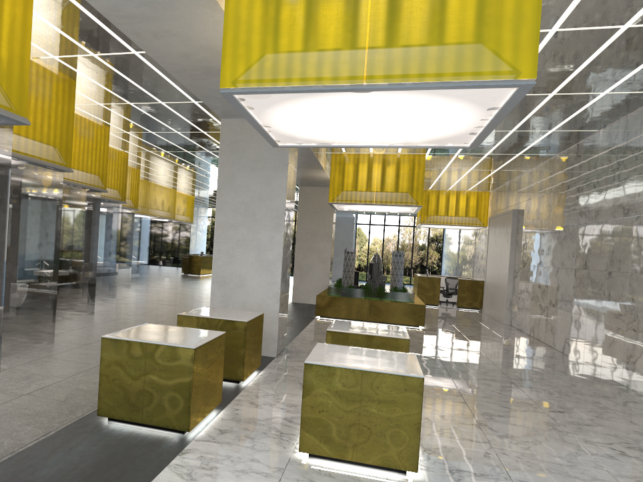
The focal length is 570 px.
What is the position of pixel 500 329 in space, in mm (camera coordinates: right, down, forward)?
(6276, 3246, 22838)

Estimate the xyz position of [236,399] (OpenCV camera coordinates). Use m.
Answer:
(-1.33, 2.52, 8.93)

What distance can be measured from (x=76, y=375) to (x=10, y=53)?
18.0 ft

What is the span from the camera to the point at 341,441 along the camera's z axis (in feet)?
21.8

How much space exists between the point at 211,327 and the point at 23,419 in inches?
150

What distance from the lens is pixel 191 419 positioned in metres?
6.85

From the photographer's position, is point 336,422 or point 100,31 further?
point 100,31

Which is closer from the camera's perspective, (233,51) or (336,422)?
(233,51)

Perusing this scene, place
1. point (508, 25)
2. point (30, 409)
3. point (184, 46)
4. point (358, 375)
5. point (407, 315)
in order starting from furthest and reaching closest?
point (407, 315) → point (184, 46) → point (30, 409) → point (358, 375) → point (508, 25)

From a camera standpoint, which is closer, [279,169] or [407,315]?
[279,169]

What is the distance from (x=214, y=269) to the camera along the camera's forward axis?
42.7 feet

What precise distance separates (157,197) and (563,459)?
2888 cm

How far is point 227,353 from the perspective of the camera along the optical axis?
32.2 ft

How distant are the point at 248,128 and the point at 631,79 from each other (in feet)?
23.4

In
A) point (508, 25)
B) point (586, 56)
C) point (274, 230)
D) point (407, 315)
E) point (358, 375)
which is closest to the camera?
point (508, 25)

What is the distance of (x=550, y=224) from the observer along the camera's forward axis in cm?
2026

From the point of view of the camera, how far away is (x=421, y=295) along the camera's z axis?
30923 mm

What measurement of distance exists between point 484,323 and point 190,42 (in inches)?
768

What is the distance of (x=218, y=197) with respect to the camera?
1305cm

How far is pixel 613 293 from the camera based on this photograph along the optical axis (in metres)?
14.8

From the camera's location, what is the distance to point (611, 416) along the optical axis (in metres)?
10.9

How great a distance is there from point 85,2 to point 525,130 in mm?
12118

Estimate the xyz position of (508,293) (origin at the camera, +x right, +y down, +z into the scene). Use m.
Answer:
(7.09, 2.09, 24.80)
